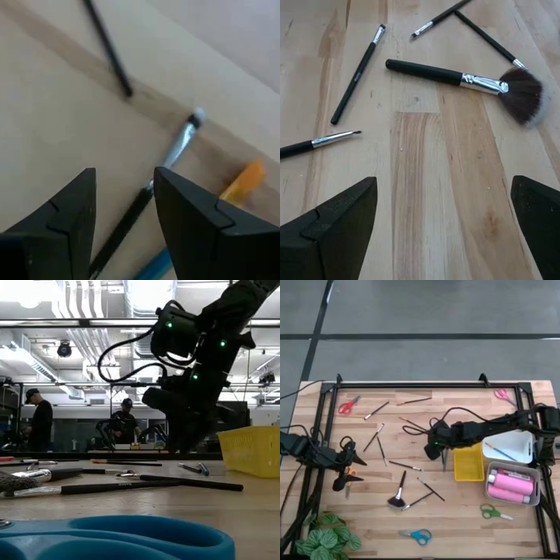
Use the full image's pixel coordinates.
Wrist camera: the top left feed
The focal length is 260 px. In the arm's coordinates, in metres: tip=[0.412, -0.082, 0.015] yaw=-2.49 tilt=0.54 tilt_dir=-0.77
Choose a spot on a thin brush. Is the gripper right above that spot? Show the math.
Thin brush: at (140, 203)
Going straight down, the gripper lands at: (131, 183)
Gap right in the image: about 0.005 m
Gap up in the image: about -0.010 m
Image right, in the arm's axes = (cos(yaw), sin(yaw)) = (cos(-2.49), sin(-2.49)) = (-0.795, -0.606)
Image up, in the arm's axes = (-sin(yaw), cos(yaw)) = (0.606, -0.795)
Move = gap right * image right + gap up * image up = 0.005 * (-0.795, -0.606) + (-0.010) * (0.606, -0.795) = (-0.010, 0.005) m
Target = tip + move = (0.412, -0.082) + (-0.010, 0.005) = (0.402, -0.077) m
Distance to move = sqrt((-0.010)^2 + 0.005^2) = 0.011 m
Lined up (within 0.02 m)? 0.011 < 0.02, so yes
